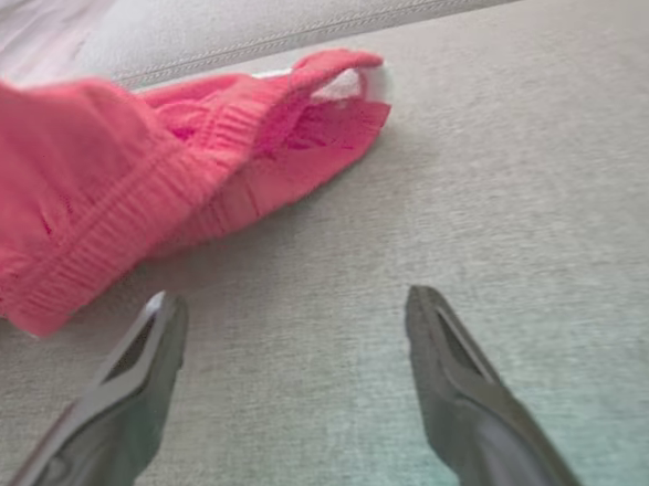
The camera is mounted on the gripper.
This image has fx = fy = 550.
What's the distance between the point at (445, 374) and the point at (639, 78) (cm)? 20.9 centimeters
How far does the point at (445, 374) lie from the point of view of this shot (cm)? 8.4 centimeters
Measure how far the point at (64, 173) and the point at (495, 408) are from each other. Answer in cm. 12.4 centimeters
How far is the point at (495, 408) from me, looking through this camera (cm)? 7.7 centimeters
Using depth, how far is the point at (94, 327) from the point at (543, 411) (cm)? 13.6 centimeters
